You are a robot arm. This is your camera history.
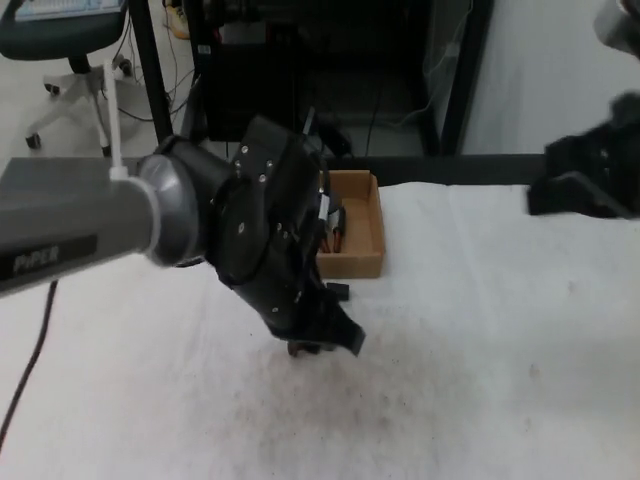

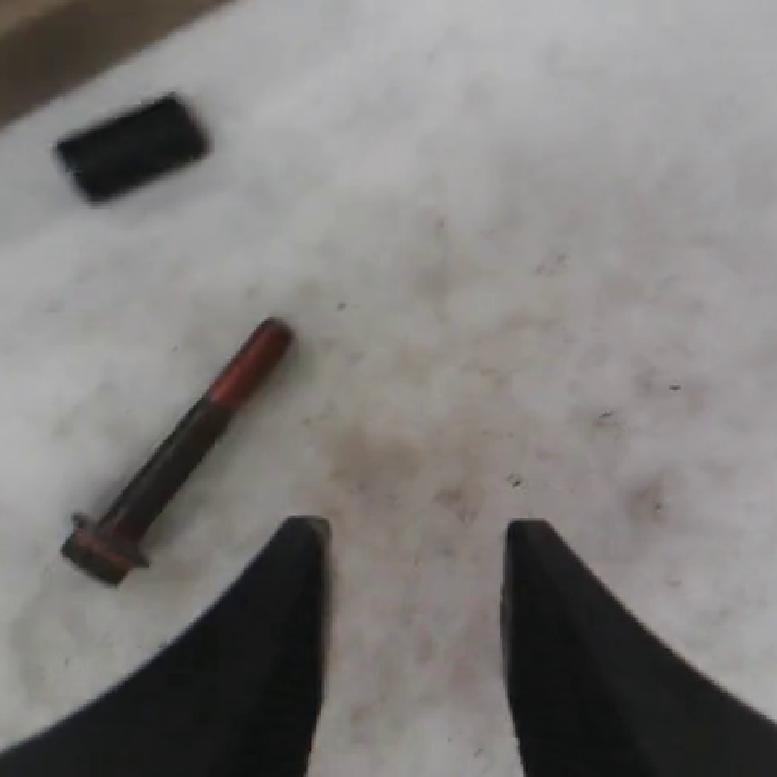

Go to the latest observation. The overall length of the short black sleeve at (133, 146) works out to 3.5 centimeters.
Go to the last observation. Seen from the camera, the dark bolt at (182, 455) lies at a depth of 19.3 centimeters.
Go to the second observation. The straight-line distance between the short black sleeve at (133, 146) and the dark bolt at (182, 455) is 7.9 centimeters.
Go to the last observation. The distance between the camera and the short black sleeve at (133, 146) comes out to 20.3 centimeters.
